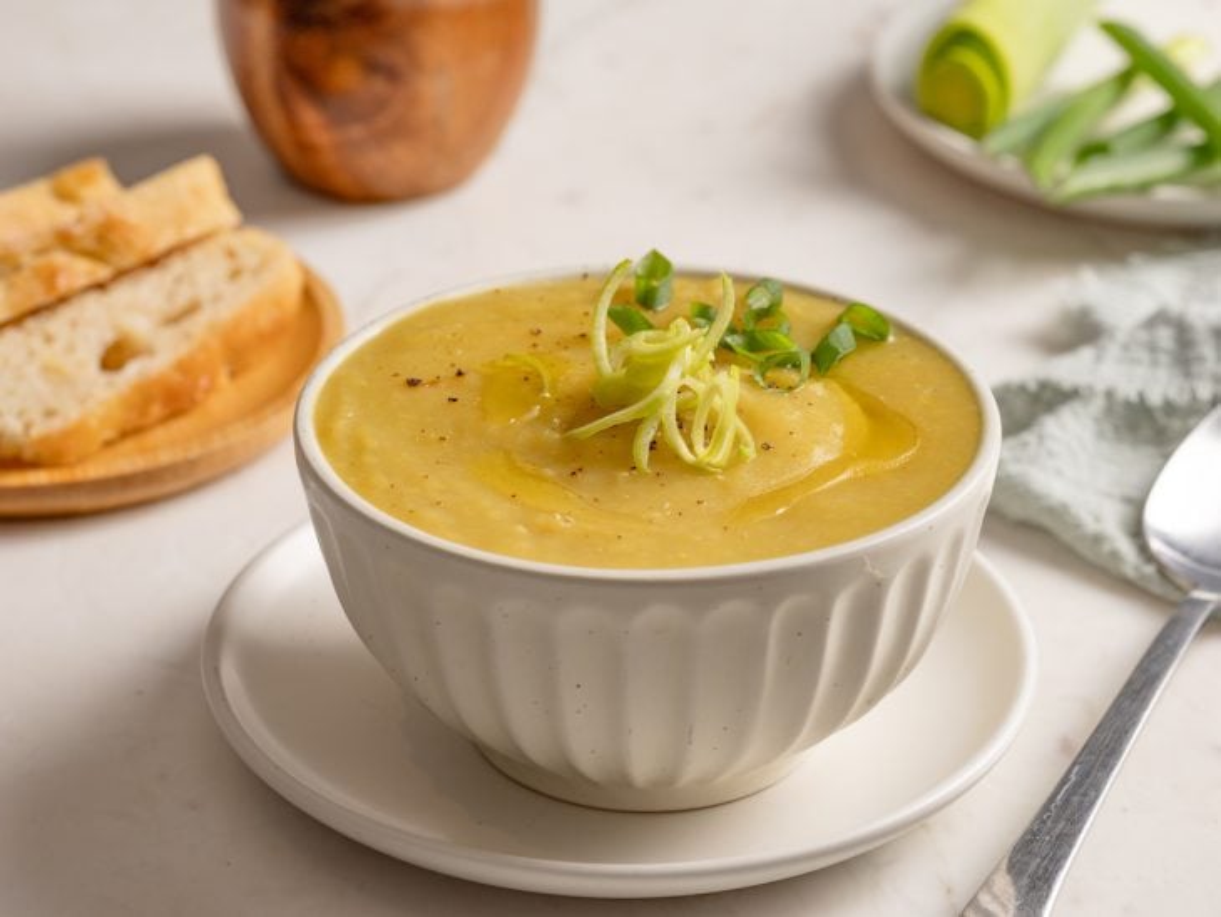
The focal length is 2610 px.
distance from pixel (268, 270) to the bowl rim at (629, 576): 29.9cm
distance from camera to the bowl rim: 46.5cm
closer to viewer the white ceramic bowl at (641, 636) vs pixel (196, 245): the white ceramic bowl at (641, 636)
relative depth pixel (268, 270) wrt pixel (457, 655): 24.9cm
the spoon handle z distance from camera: 52.1cm
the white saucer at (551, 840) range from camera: 50.5cm
